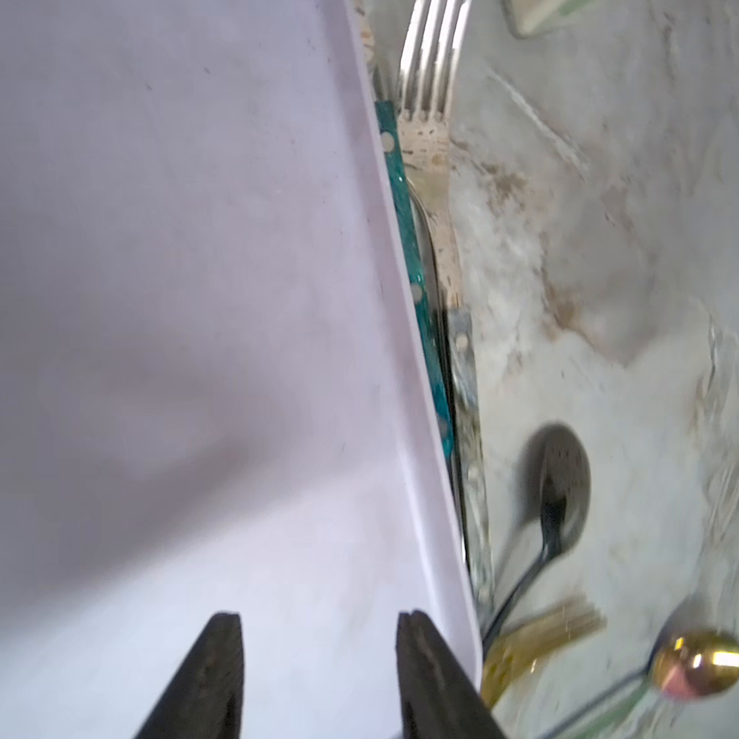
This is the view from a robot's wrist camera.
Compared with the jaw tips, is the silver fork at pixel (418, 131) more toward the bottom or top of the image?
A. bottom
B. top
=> B
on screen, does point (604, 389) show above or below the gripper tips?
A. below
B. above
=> B
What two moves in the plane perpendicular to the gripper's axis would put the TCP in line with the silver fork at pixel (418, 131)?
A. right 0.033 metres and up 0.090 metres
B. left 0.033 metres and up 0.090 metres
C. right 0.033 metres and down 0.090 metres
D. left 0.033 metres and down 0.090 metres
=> A
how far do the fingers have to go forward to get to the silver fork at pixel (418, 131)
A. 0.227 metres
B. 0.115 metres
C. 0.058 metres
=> B
